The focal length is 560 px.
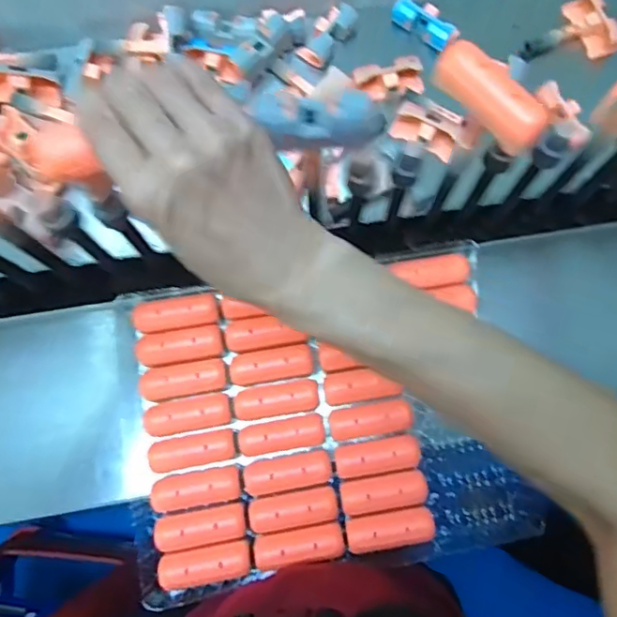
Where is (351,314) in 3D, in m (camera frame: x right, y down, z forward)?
(0.021, 0.003, 0.274)

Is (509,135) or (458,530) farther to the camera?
(458,530)

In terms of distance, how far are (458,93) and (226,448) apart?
34.5 centimetres

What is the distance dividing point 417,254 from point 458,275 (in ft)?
0.148

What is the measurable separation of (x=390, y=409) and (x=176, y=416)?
19.1 cm

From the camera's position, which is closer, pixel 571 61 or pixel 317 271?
pixel 317 271

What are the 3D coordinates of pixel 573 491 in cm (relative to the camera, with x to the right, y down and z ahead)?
(13.4, 9.3, 27.7)

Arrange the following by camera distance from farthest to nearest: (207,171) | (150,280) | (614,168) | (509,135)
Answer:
(150,280) > (614,168) > (509,135) > (207,171)

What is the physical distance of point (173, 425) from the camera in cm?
50.3

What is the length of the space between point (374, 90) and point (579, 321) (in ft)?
1.465

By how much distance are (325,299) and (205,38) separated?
0.465 metres

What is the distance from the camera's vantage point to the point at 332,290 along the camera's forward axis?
274mm

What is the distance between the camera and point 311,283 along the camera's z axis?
0.273 metres

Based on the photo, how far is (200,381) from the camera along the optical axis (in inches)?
20.29

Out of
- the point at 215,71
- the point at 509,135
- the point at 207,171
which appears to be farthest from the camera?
the point at 215,71

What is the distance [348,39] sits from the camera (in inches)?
24.96

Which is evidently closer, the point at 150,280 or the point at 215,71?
the point at 150,280

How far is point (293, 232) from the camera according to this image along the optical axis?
27.0 cm

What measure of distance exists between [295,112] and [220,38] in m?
0.340

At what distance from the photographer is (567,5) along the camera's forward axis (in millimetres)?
628

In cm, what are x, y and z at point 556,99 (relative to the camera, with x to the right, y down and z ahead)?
(26.9, -22.7, 58.8)

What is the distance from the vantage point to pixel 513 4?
647mm

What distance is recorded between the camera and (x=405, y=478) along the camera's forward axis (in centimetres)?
49.8
